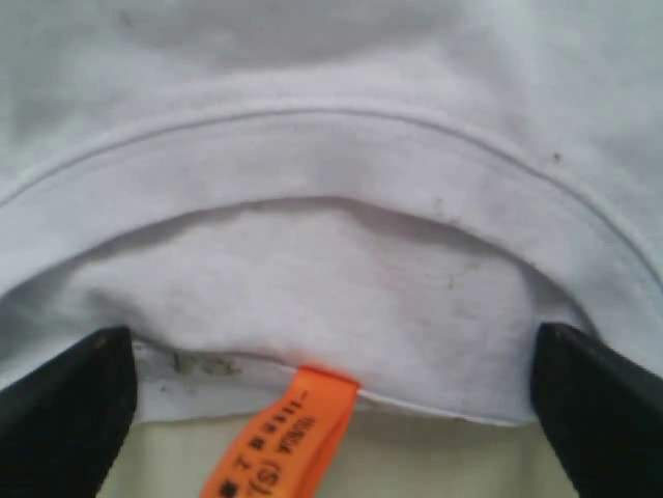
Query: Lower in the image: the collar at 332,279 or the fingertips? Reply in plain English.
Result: The fingertips are lower in the image.
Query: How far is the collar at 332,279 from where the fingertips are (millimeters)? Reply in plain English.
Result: Roughly 21 millimeters.
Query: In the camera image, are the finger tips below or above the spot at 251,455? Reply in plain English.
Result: In the camera image, the finger tips are above the spot at 251,455.
